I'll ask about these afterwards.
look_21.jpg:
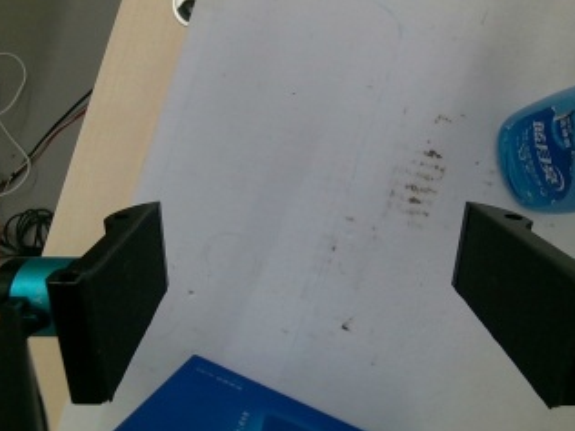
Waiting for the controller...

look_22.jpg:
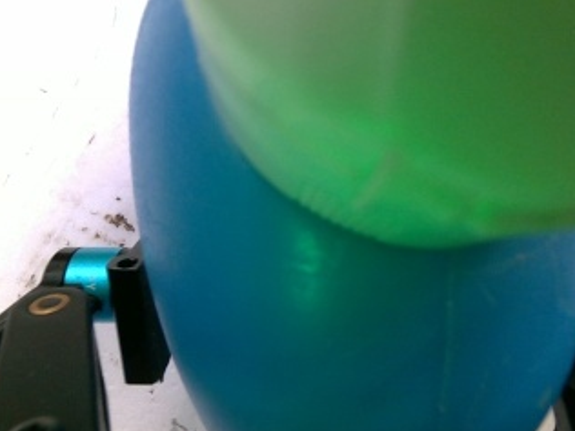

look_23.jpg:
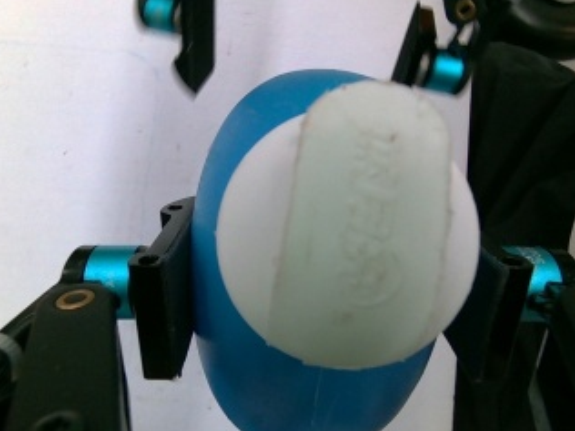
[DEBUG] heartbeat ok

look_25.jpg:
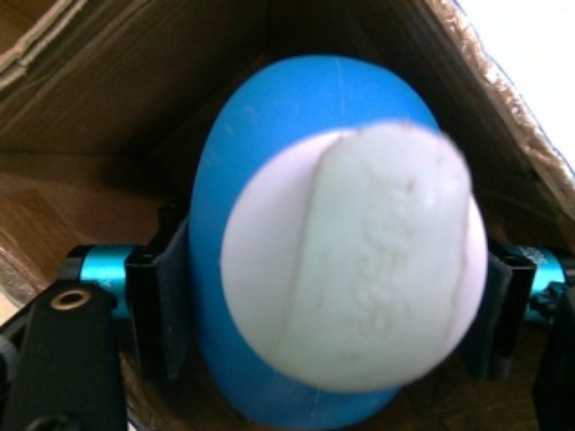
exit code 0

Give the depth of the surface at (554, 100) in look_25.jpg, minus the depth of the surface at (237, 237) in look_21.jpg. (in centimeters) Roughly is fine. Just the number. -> -15
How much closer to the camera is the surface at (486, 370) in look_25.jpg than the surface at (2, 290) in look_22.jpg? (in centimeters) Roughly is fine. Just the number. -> 10
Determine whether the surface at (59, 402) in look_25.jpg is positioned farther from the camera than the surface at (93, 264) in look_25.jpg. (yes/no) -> No.
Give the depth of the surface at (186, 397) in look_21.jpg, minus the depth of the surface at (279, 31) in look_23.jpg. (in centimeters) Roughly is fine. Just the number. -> -6
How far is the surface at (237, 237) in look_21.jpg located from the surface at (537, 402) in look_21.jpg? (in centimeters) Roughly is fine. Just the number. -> 31
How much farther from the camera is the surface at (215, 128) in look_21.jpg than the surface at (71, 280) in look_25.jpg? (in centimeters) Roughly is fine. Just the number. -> 31
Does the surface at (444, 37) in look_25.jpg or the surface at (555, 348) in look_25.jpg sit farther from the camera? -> surface at (444, 37) in look_25.jpg
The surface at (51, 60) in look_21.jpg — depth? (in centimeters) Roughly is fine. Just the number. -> 113
